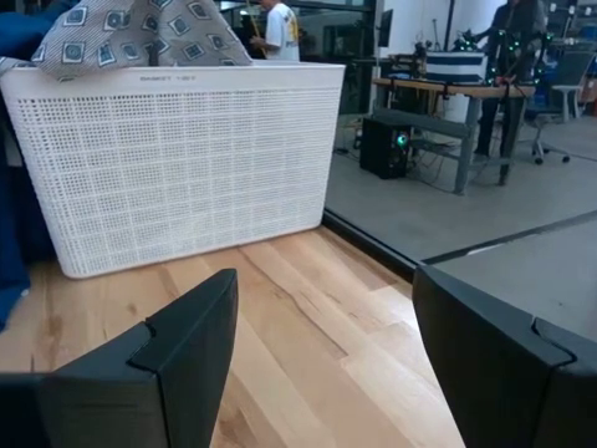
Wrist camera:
Looking at this photo, would you say pixel (x=148, y=122) is nearer to the camera than pixel (x=531, y=90)? Return a boolean. True
How far is pixel (x=389, y=116) from where the picture was taken? 356.2 centimetres.
Are the camera and pixel (x=222, y=28) more than 20 centimetres apart? Return a boolean. True
Relative to the camera, is pixel (x=199, y=97) nearer than pixel (x=335, y=400)? Return a boolean. False
